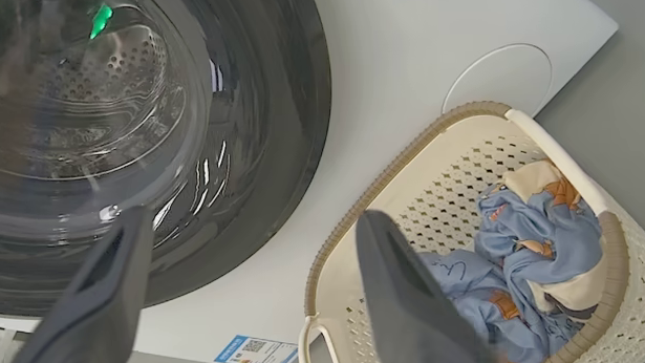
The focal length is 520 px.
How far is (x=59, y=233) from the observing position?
47.2 cm

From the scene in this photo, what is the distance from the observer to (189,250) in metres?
0.479

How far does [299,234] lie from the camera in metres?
0.548

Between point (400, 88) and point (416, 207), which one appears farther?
point (416, 207)

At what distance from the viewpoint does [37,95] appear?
41.9 cm

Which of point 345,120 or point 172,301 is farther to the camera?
point 172,301

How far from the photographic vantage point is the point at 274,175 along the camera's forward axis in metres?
0.435

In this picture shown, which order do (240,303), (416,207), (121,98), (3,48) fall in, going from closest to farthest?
(3,48) → (121,98) → (416,207) → (240,303)

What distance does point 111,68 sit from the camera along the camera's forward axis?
1.373 ft

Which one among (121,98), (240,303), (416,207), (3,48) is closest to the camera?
(3,48)

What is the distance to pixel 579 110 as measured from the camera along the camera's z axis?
1.725 ft

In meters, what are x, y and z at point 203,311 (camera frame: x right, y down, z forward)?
(-0.134, 0.148, 0.592)

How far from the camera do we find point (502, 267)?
1.506 feet

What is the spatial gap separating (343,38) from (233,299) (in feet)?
1.074

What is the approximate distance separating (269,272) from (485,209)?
238 millimetres

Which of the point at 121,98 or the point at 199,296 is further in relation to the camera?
the point at 199,296

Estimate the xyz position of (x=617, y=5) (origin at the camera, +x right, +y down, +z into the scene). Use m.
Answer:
(0.278, -0.167, 0.523)

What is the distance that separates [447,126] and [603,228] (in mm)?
163

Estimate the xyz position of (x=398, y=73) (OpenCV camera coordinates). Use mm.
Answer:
(64, -91, 451)

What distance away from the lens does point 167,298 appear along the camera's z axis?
20.33 inches

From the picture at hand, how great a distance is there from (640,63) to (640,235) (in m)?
0.190

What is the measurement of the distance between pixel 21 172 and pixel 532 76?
0.481 metres

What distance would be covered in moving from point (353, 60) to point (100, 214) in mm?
280
